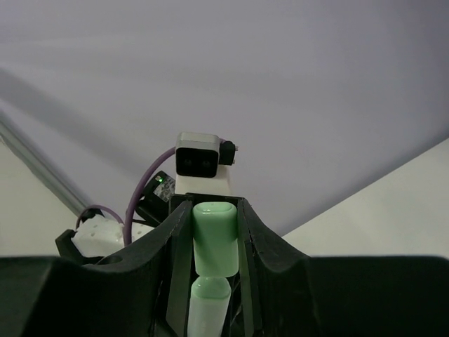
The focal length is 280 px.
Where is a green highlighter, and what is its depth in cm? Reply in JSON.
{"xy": [215, 248], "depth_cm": 14.1}
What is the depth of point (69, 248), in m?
0.473
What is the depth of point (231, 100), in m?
0.642
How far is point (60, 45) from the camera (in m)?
0.598
